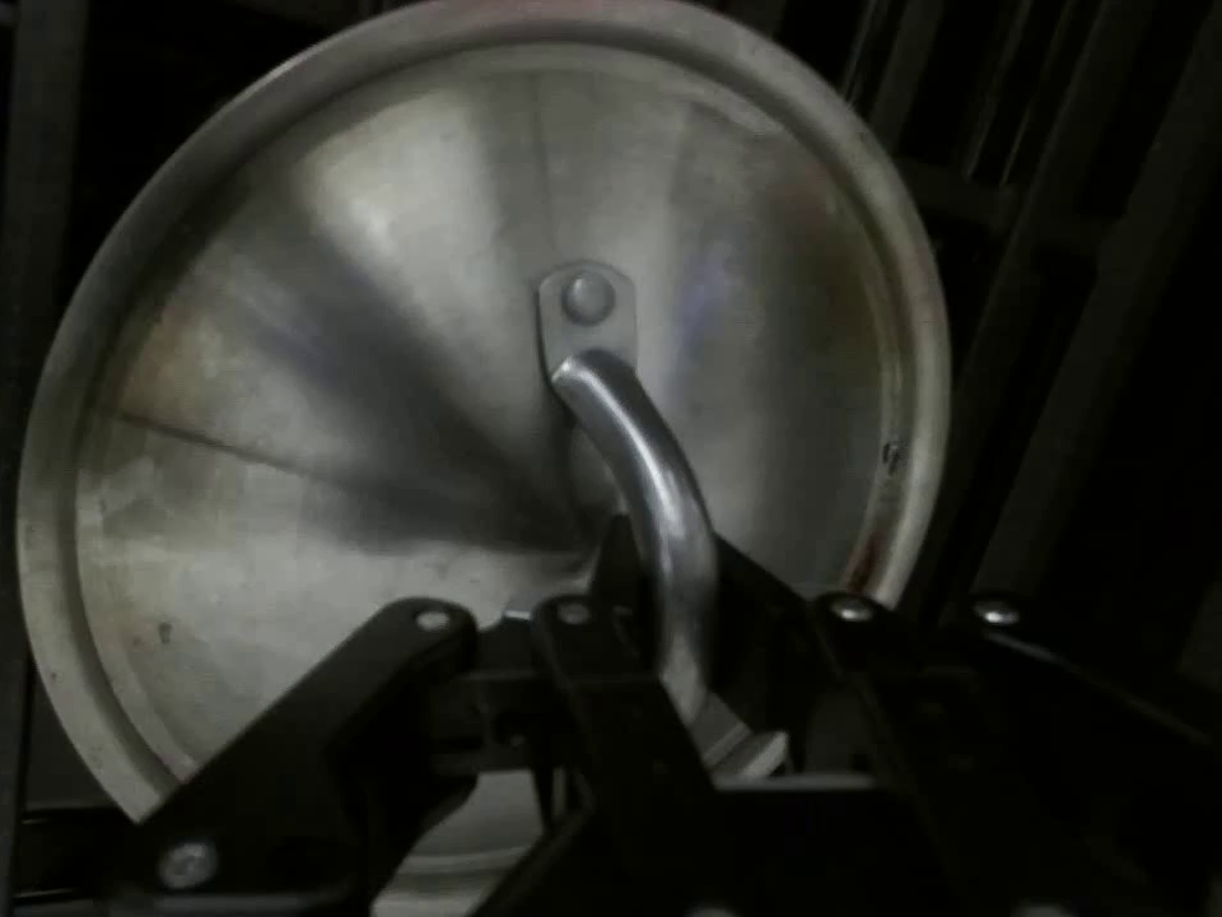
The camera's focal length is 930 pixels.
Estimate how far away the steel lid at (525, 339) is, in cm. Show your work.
Physical span ≈ 17.1 cm
Edges: (20, 484), (921, 226)
Apparent span = √((921 − 20)² + (484 − 226)²) = 937 px
Distance = focal length × physical span / apparent span = 930 × 17.1 / 937 = 17.0 cm
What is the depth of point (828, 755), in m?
0.096
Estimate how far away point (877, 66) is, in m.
0.194
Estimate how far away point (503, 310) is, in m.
0.162
